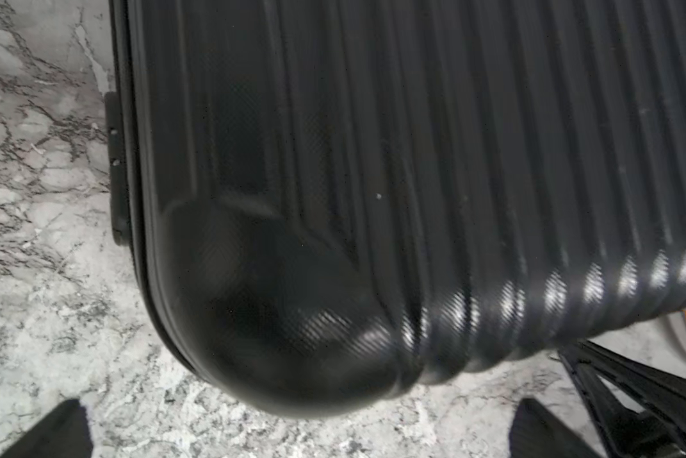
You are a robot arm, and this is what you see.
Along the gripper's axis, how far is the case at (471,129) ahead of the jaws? 6.6 centimetres
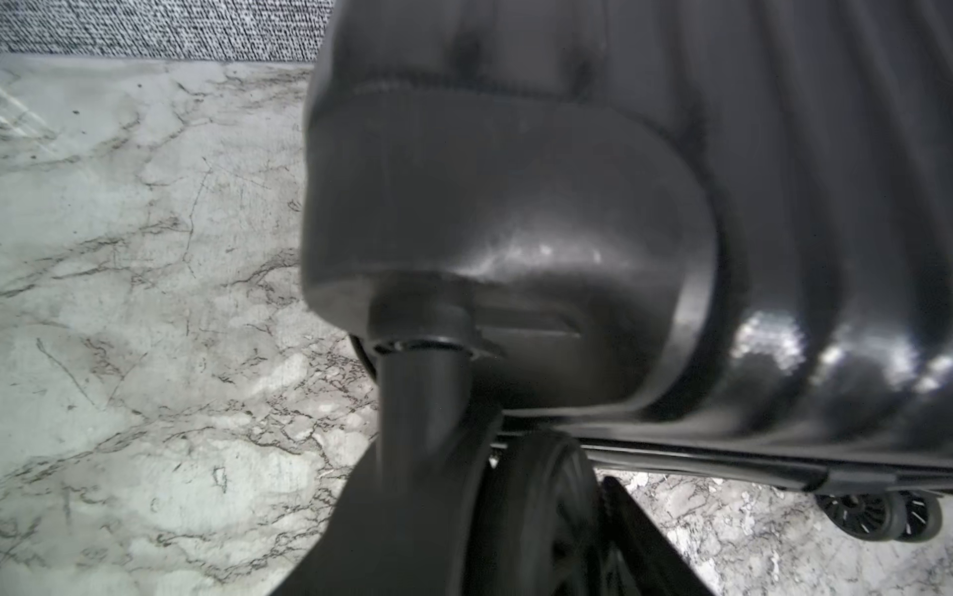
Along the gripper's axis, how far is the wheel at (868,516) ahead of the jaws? 8.8 centimetres
